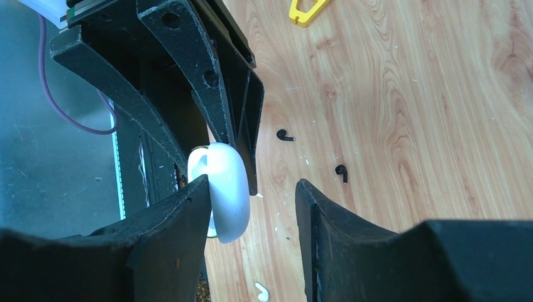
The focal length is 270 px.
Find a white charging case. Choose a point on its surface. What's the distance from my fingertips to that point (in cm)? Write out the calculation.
Where the fingertips would meet: at (253, 182), depth ≈ 14.9 cm
White charging case: at (215, 160), depth ≈ 13.8 cm
Ahead = object depth - fingertip depth = 13.8 - 14.9 = -1.1 cm
Right of the fingertips ≈ -1.9 cm
Down from the fingertips ≈ -1.2 cm
Straight-line distance = √(ahead² + right² + down²) = √((-1.1)² + (-1.9)² + (-1.2)²) = 2.5 cm
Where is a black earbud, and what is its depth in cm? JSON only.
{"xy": [341, 170], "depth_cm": 44.2}
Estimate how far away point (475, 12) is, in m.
0.43
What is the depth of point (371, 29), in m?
0.46
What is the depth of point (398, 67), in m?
0.45
